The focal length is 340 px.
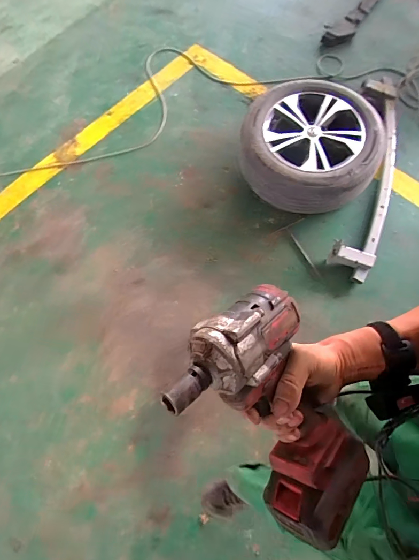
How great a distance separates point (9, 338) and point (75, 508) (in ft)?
2.39

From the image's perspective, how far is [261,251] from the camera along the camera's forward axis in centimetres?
148.0

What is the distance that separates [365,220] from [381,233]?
0.09 metres

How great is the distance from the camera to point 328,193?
1393 millimetres

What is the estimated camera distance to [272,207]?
5.113ft

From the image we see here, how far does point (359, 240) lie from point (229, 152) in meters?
0.73

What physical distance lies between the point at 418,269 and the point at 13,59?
2351 mm

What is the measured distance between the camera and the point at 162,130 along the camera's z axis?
1.69 metres

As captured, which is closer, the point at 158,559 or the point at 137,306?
the point at 158,559

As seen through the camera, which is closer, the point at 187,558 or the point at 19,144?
the point at 187,558

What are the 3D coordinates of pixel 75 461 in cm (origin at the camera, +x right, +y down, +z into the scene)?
(-49.8, 67.2, 124.7)

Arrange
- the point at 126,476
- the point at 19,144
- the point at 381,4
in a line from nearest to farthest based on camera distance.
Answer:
the point at 126,476, the point at 19,144, the point at 381,4

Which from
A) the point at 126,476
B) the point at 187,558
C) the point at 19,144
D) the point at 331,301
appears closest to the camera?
the point at 187,558

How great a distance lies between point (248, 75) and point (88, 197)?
43.35 inches

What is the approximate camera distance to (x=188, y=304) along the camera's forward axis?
1410mm

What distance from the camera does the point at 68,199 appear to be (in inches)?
63.58

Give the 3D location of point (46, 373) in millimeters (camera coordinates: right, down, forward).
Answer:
(-707, 404, 1458)

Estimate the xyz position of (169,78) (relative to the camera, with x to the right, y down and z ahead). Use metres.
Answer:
(-0.213, -1.076, 1.805)

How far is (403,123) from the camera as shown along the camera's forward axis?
166.8 cm

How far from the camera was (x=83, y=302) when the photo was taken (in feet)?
5.02

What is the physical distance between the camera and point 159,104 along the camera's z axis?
5.809ft

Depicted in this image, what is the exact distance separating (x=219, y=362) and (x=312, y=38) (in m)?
2.28

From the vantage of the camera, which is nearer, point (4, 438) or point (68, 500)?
point (68, 500)
